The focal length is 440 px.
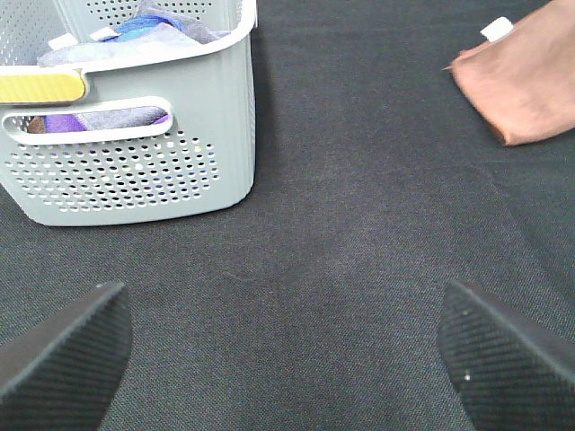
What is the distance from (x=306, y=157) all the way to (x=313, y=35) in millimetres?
249

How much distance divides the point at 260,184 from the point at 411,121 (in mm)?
195

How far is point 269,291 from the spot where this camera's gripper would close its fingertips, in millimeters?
265

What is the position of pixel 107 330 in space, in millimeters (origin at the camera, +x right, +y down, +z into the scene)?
(-43, 32, 107)

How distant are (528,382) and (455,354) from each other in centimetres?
2.5

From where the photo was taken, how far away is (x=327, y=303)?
14.69 inches

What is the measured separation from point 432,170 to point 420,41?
0.243 meters

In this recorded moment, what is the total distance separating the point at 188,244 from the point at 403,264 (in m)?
0.197

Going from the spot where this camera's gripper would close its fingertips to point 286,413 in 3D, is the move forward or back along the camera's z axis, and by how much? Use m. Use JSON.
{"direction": "forward", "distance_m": 0.200}

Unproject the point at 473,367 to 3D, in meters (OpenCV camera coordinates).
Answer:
(0.042, 0.038, 0.100)

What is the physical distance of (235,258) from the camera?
0.402 metres

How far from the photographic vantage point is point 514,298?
14.70 inches

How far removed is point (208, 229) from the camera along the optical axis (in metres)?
0.423

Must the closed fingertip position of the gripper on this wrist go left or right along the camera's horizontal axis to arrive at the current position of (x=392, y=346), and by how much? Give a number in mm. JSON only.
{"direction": "right", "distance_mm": 83}

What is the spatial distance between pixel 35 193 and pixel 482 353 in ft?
1.262

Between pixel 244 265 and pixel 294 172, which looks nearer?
pixel 244 265

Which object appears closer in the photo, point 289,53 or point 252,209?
point 252,209

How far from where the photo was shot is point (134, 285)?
38.7 cm

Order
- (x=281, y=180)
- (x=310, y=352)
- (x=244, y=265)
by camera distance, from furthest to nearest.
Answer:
1. (x=281, y=180)
2. (x=244, y=265)
3. (x=310, y=352)

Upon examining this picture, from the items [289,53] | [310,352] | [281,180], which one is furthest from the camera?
[289,53]

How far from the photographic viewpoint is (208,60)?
300mm

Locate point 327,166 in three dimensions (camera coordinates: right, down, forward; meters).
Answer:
(0.044, -0.031, 0.472)

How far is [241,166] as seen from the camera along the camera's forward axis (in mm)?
400

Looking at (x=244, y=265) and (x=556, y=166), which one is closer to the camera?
(x=244, y=265)

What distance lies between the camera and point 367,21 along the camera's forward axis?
65.9 cm

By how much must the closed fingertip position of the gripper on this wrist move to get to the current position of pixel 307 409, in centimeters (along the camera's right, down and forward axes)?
(1.6, 12.2, 20.1)

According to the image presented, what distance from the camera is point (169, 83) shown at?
306 millimetres
